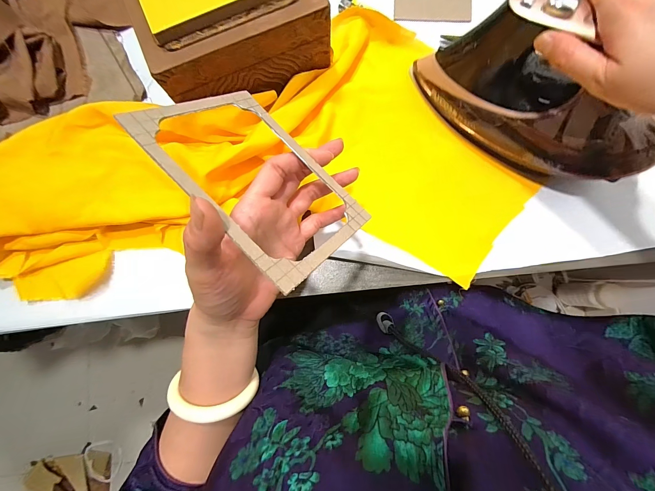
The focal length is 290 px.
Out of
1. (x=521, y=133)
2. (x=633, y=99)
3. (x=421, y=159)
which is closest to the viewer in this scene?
(x=633, y=99)

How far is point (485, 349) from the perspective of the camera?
0.294 meters

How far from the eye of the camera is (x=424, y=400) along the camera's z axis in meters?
0.228

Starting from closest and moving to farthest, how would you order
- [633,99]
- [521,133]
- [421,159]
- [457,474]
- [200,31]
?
[457,474] < [633,99] < [200,31] < [521,133] < [421,159]

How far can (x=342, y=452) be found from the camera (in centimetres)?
20.9

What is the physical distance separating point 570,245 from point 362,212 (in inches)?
11.23

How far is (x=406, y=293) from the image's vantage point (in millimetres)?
391

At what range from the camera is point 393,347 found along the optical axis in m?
0.359

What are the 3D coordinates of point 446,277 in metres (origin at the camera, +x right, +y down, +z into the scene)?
(0.133, 0.036, 0.328)

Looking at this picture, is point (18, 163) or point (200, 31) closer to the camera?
point (200, 31)

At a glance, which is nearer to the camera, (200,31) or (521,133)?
(200,31)

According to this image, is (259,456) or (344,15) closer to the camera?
(259,456)

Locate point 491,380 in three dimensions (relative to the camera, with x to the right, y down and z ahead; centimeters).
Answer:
(15.2, 12.6, 27.2)

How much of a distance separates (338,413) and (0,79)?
0.536 meters

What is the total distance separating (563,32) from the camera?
0.748 ft

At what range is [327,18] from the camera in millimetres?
284

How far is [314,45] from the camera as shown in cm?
30.8

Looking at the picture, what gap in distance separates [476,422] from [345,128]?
1.041 feet

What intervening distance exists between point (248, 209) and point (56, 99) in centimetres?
35.2

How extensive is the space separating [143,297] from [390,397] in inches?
13.44

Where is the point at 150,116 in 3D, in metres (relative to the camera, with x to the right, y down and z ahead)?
(-0.106, -0.077, 0.175)

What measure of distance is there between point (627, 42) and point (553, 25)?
0.170 ft

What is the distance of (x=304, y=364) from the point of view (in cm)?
31.1
